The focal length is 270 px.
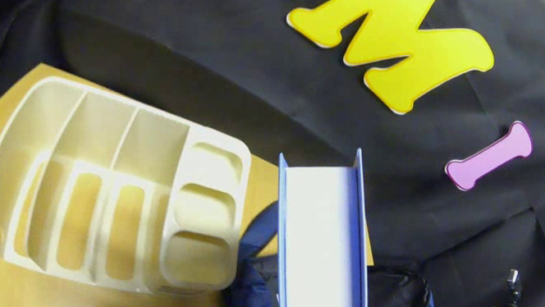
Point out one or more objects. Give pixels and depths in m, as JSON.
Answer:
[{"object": "white bookshelf", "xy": [108, 197], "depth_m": 0.361}, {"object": "thick book", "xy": [322, 279], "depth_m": 0.096}, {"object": "bag", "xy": [253, 288], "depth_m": 0.400}]

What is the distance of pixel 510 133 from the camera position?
0.467 meters

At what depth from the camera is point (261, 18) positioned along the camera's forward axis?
0.378 m

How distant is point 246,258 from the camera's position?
17.54 inches

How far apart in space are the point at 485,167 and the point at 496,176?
0.291 ft

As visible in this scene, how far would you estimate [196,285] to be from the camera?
0.841 feet

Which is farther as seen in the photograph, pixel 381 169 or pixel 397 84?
pixel 381 169

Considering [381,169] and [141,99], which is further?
[381,169]

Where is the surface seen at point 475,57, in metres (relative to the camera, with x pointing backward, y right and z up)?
(-0.367, 0.368, 0.247)

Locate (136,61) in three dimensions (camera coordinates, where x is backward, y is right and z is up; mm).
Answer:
(-424, -267, 214)

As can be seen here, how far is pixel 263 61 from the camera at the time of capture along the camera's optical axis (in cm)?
44.8

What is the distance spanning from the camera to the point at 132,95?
48.8cm

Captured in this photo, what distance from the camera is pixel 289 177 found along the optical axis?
0.120 meters

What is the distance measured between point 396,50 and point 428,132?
0.258m

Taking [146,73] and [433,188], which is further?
[433,188]

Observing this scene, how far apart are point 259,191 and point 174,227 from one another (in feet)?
1.133

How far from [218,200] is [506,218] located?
0.995 meters

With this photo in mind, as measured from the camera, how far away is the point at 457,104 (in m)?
0.466
